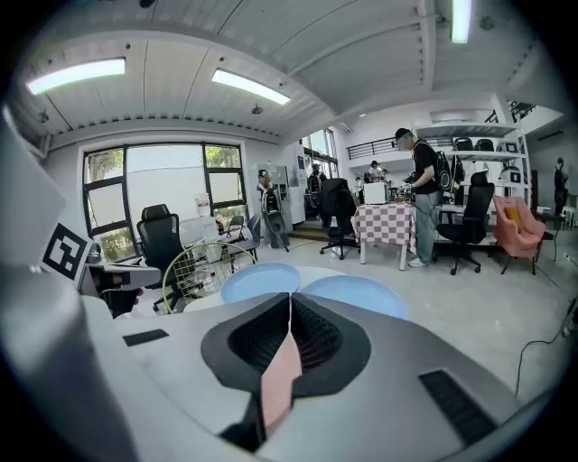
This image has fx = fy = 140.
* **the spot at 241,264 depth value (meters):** 2.034
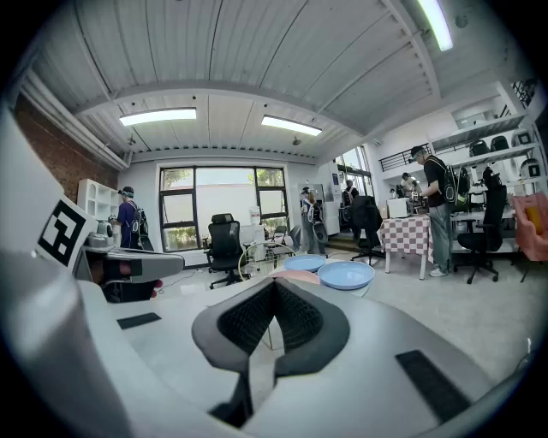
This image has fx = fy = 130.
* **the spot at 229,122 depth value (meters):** 2.000
